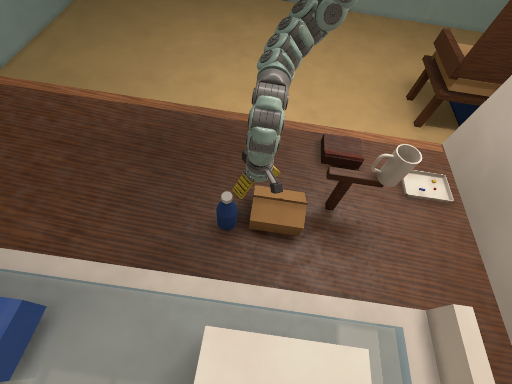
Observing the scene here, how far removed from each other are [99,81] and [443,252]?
2.82m

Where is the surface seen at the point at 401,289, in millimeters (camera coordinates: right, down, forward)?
(472, 317, 855)

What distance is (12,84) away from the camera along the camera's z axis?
3.891ft

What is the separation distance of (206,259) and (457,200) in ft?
3.33

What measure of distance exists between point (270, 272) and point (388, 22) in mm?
4024

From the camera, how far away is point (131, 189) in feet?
3.15

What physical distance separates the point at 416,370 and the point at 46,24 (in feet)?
13.17

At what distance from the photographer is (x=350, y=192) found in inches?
40.92

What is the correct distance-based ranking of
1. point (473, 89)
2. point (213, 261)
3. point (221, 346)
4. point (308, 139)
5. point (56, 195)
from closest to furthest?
1. point (221, 346)
2. point (213, 261)
3. point (56, 195)
4. point (308, 139)
5. point (473, 89)

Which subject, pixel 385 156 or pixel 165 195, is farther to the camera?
pixel 165 195

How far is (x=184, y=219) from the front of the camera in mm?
917

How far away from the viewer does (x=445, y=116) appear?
2569 mm

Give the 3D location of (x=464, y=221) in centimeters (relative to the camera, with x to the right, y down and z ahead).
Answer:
(80.3, 11.4, 101.5)

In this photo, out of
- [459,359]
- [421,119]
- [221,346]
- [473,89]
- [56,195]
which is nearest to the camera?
[221,346]

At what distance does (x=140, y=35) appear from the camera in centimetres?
283.1

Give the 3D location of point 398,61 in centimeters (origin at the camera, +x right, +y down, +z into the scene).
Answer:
(163.0, -149.2, 301.3)

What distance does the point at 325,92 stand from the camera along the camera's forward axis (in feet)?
8.53

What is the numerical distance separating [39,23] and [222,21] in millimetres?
1887

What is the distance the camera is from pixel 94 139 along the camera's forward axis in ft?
3.49

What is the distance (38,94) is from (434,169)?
5.807 ft

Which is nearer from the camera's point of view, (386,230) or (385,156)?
(385,156)

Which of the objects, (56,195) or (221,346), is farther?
(56,195)

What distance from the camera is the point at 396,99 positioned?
8.666 feet
